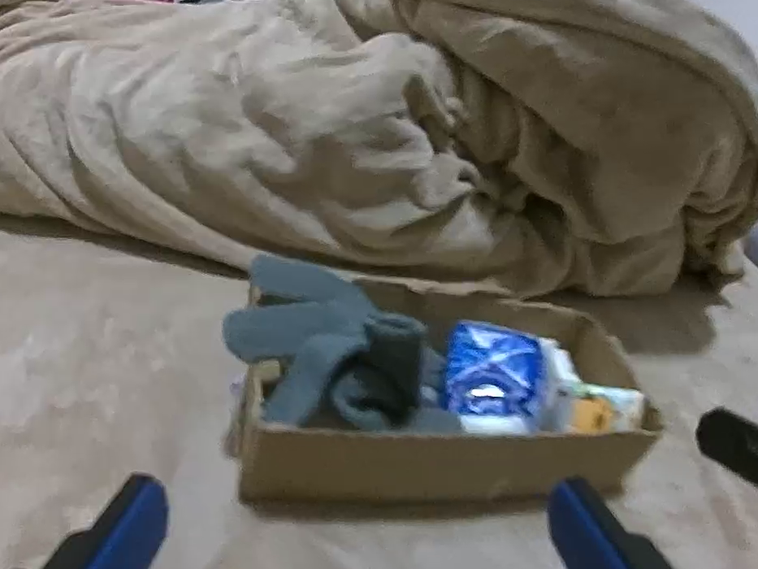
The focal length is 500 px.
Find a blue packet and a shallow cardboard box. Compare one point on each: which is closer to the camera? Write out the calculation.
Blue packet: pixel (495, 367), depth ~ 28.7 cm
Shallow cardboard box: pixel (283, 462), depth ~ 22.3 cm
Comparison: 22.3 < 28.7
Closer to the camera: shallow cardboard box
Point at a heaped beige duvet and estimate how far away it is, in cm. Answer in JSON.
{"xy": [526, 132], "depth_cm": 39.2}
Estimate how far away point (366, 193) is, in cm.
39.2
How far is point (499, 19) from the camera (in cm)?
34.4
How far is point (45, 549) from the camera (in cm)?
19.6
